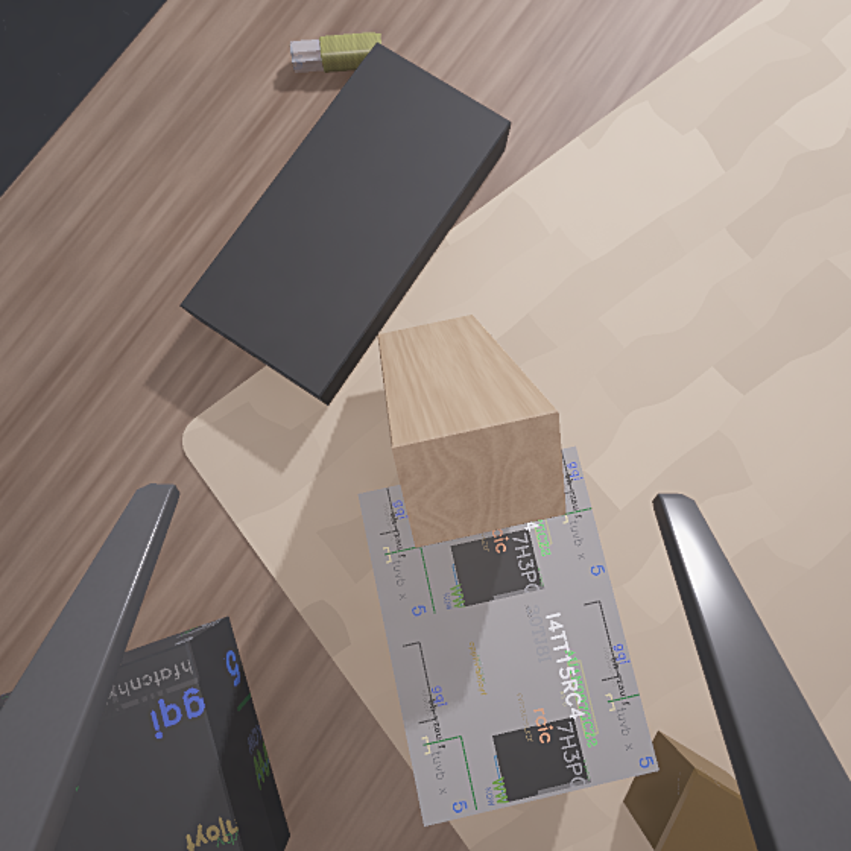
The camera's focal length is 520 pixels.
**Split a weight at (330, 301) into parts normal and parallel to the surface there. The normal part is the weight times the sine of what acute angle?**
90 degrees

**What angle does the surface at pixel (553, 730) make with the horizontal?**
0 degrees

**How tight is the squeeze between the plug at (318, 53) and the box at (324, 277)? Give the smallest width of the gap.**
0.4 centimetres

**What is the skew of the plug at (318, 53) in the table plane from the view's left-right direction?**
5 degrees

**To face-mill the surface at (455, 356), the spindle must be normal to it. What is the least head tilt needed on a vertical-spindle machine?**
57 degrees

